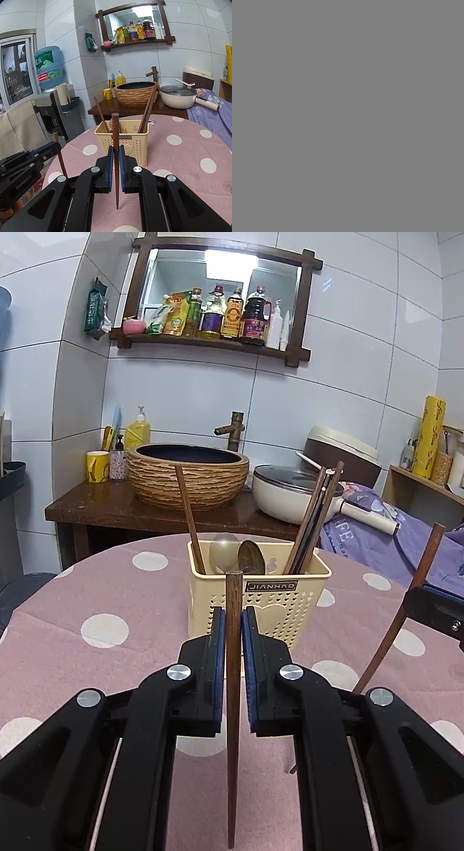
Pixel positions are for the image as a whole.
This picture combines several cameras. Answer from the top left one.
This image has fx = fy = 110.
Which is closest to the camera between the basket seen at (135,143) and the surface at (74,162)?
That would be the basket seen at (135,143).
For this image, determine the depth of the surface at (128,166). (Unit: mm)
Somewhere near 82 millimeters.
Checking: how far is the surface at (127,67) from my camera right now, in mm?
About 1084 millimeters from the camera.
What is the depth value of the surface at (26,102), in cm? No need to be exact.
Maybe 80 centimeters.
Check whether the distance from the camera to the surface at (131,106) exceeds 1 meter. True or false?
False
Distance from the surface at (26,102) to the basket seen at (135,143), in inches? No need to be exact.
Approximately 43 inches.
